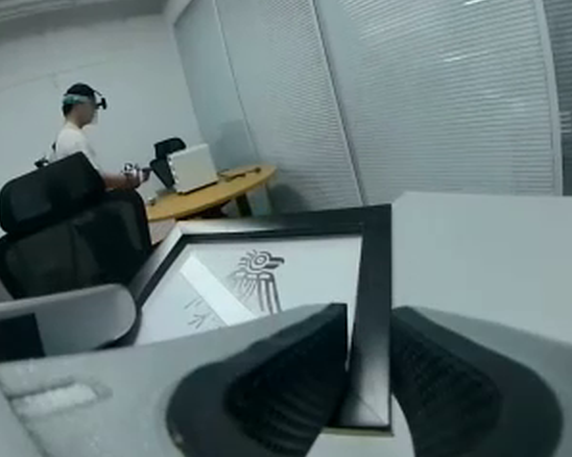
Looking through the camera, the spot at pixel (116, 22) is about 2.826 meters away.
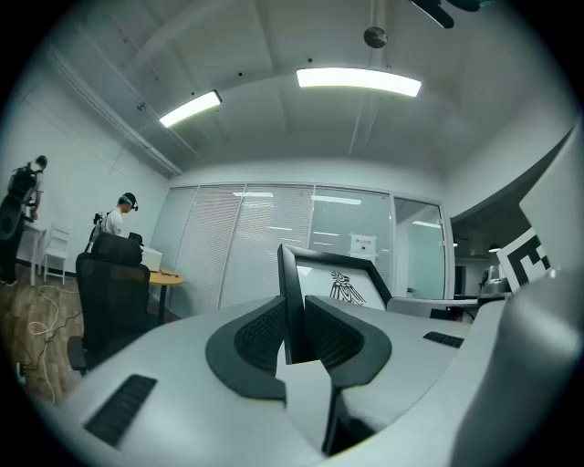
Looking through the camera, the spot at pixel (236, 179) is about 2.415 meters away.
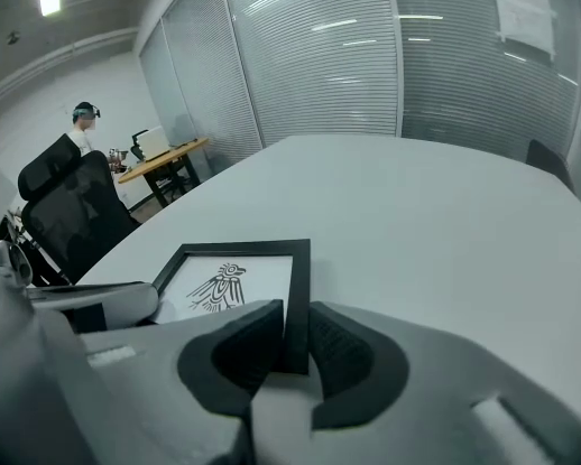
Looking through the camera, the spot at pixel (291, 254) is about 0.148 meters away.
